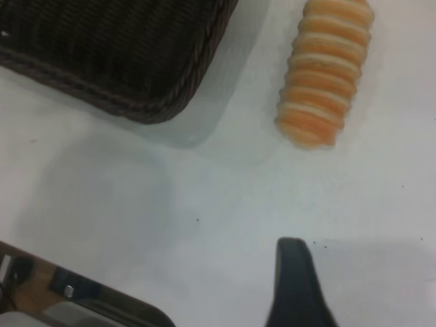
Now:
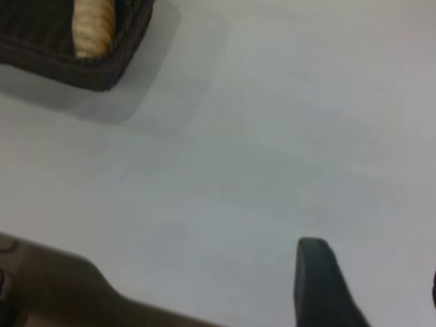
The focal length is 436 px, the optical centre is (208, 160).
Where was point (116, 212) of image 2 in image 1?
[189, 261]
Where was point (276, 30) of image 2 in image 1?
[400, 12]
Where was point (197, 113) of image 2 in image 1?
[285, 137]
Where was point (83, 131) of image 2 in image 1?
[154, 158]
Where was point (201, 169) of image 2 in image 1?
[287, 215]
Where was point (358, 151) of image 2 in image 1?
out of view
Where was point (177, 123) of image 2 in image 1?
[261, 150]
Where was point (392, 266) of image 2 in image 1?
out of view
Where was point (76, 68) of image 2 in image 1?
[137, 116]
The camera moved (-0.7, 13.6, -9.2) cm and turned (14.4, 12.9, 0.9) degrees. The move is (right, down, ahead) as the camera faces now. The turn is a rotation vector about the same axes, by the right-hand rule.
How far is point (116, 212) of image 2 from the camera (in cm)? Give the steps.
In image 1: (189, 261)
Lens distortion: small
With the camera's turn undone = (189, 261) rotated by (-14.4, -12.9, -0.9) degrees = (83, 395)
Disparity in y = 395 - 212 = 183 px
Pixels from centre = 395 - 160 = 235 px
Depth = (focal length * move down - pixels from centre * move ahead) / disparity = (436 * 13.6 - 235 * (-9.2)) / 183 = (5929.6 - (-2162)) / 183 = 8091.6 / 183 = 44.2 cm
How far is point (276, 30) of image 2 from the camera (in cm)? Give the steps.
In image 1: (400, 12)
Lens distortion: small
With the camera's turn undone = (400, 12) rotated by (-14.4, -12.9, -0.9) degrees = (284, 131)
Disparity in y = 131 - 30 = 101 px
Pixels from centre = 131 - 160 = -29 px
Depth = (focal length * move down - pixels from centre * move ahead) / disparity = (436 * 13.6 - (-29) * (-9.2)) / 101 = (5929.6 - 266.8) / 101 = 5662.8 / 101 = 56.1 cm
